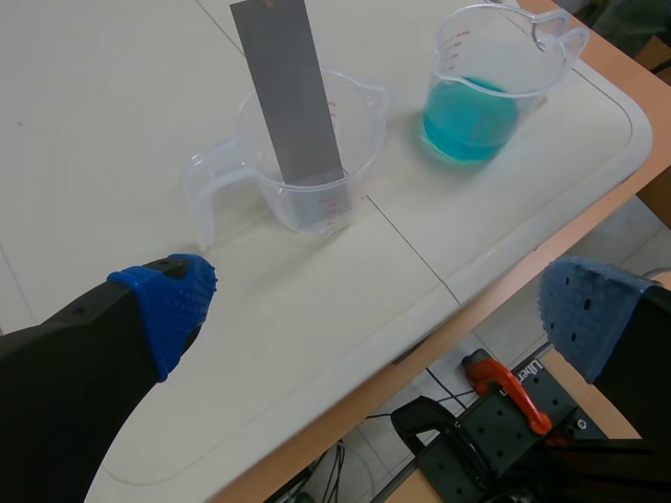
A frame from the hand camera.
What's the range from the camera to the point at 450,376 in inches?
46.7 in
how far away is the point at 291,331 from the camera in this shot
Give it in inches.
11.4 in
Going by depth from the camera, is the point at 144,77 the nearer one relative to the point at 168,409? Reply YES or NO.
NO
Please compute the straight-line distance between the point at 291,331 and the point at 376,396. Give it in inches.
9.1 in
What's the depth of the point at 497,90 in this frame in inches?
13.9 in
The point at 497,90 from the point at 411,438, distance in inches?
16.4 in
